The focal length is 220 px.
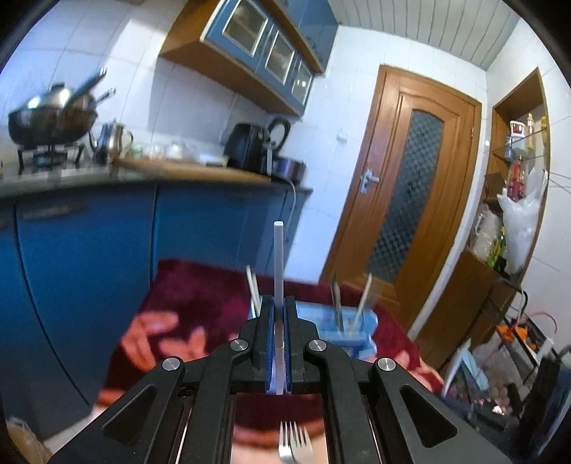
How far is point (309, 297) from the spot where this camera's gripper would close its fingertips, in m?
0.414

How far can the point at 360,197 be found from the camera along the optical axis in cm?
143.4

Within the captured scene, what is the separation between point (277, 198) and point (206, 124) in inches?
24.39

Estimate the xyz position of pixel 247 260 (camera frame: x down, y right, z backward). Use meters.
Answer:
(0.081, -0.172, -1.120)

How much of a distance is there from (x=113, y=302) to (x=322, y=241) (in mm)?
1422

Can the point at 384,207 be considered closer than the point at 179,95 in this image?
No

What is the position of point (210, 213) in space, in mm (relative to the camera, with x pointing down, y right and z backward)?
(-106, -241, -725)

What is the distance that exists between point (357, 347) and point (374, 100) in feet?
5.360

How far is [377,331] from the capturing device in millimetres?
441

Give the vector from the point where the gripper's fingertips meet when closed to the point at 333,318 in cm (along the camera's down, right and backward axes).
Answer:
(7.4, 7.7, -17.2)

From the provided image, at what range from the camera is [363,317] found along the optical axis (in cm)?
31.9

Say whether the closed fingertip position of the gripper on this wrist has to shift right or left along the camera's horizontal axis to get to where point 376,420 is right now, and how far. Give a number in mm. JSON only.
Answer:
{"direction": "right", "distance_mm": 32}

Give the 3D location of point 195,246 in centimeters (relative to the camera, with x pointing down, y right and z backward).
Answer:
(0.8, -29.3, -71.9)

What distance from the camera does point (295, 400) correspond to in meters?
0.245

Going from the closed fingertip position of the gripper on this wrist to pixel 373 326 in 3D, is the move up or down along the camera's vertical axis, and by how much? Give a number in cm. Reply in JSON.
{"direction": "down", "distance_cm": 9.4}

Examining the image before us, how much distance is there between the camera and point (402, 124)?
3.928 feet

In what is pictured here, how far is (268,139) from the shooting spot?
1156mm

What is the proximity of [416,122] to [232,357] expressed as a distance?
170.9 centimetres

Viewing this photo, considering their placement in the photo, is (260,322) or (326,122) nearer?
(260,322)

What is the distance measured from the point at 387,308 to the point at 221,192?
1.450 meters

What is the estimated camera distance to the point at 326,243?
1.630m

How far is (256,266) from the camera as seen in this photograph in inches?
49.80

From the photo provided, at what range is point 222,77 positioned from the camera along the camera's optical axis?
2.985 ft

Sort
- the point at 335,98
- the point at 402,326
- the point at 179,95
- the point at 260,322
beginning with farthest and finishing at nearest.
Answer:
the point at 402,326, the point at 335,98, the point at 179,95, the point at 260,322

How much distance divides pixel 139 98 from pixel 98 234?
0.726 m

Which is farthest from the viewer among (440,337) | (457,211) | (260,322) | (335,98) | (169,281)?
(335,98)

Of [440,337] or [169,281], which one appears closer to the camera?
[169,281]
